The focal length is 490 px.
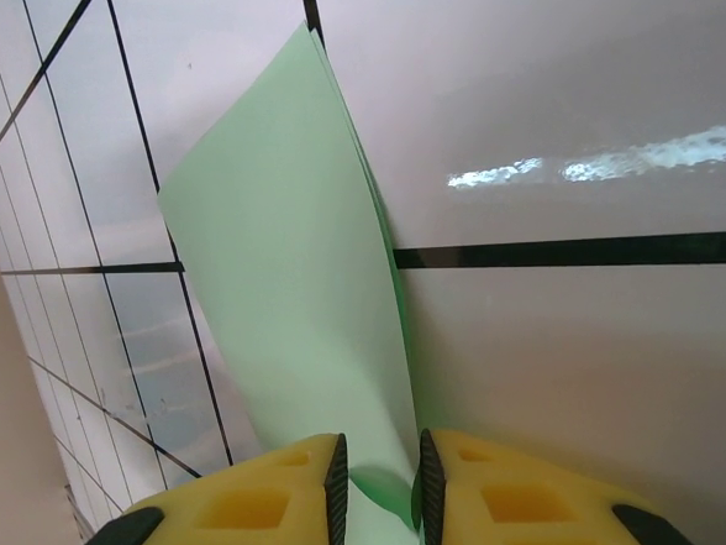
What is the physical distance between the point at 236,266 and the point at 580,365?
10.1cm

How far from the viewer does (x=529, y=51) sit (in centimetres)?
6.9

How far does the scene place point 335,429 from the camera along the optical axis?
0.417 ft

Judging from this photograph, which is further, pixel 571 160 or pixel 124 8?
pixel 124 8

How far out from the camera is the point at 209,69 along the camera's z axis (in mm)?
131

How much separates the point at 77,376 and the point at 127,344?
168 mm

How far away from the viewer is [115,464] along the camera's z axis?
0.366 metres

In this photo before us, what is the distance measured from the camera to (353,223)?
103 millimetres

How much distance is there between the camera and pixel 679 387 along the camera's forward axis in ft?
0.214

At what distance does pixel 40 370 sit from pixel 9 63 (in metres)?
0.369

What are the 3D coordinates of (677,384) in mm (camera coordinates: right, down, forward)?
(43, 15, 65)

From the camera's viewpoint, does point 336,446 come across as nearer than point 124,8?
Yes

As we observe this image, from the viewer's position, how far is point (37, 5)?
21.8cm

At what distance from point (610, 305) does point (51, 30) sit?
9.88 inches

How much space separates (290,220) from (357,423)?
2.05 inches

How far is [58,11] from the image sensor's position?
0.203 metres

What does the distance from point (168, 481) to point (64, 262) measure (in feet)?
0.502

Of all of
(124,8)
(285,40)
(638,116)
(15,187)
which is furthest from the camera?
(15,187)

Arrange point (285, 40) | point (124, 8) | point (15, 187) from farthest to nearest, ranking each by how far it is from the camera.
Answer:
1. point (15, 187)
2. point (124, 8)
3. point (285, 40)

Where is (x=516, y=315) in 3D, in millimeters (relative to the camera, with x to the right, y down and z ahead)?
(26, 7, 81)

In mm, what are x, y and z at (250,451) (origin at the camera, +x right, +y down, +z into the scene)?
(-41, 65, 178)

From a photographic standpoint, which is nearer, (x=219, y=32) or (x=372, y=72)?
(x=372, y=72)

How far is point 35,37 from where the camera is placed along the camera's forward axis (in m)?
0.234
